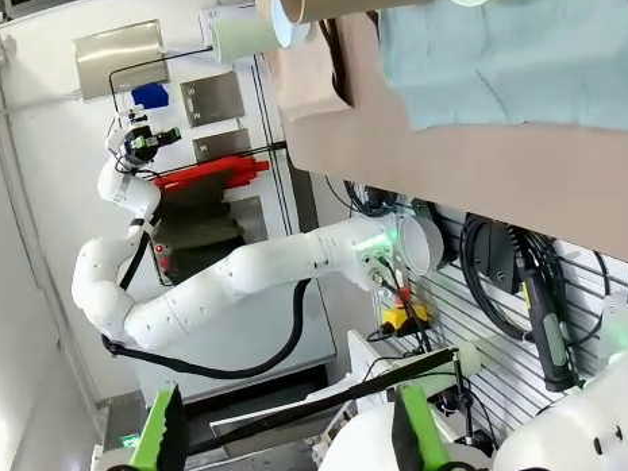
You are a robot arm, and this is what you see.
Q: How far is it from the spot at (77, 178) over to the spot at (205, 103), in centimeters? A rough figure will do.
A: 128 centimeters
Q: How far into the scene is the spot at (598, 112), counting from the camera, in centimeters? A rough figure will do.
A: 37 centimeters
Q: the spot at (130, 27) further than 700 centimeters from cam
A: no
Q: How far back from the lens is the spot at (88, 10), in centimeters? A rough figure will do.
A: 343 centimeters
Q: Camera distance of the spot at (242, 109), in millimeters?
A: 3760 millimeters
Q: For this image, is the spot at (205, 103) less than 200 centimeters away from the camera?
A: no
